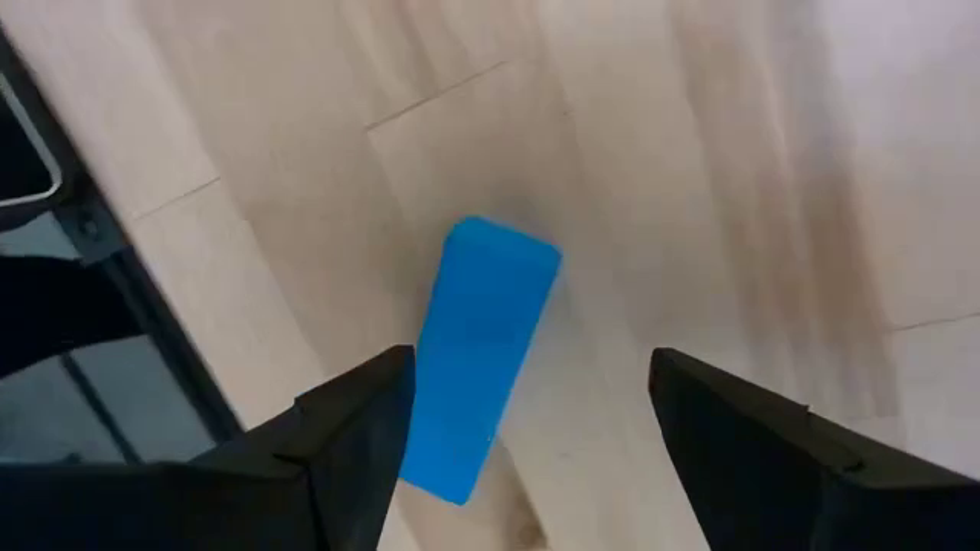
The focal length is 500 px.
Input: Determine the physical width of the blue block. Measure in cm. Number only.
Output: 2.4
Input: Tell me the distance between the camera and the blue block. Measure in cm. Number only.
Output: 11.3
